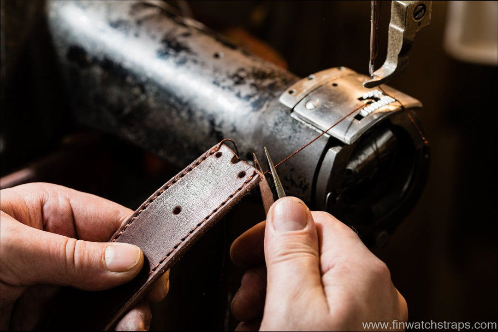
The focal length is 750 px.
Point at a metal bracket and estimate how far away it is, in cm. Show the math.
Location: (340, 101)
Endpoints: (280, 98), (420, 107)
Apparent size = √((420 - 280)² + (107 - 98)²) = 140 px
Physical size ≈ 6.4 cm
Distance = focal length · physical size / apparent size = 750 · 6.4 / 140 = 34.3 cm
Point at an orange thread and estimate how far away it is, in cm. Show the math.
Location: (317, 137)
Endpoints: (263, 173), (363, 105)
Apparent size = √((363 - 263)² + (173 - 105)²) = 121 px
Physical size ≈ 5.5 cm
Distance = focal length · physical size / apparent size = 750 · 5.5 / 121 = 34.1 cm
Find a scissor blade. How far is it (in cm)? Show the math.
Location: (263, 187)
Endpoints: (255, 154), (267, 213)
Apparent size = √((267 - 255)² + (213 - 154)²) = 60 px
Physical size ≈ 2.6 cm
Distance = focal length · physical size / apparent size = 750 · 2.6 / 60 = 32.5 cm
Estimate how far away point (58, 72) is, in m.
0.419
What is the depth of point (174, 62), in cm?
38.7
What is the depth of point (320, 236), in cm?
30.7
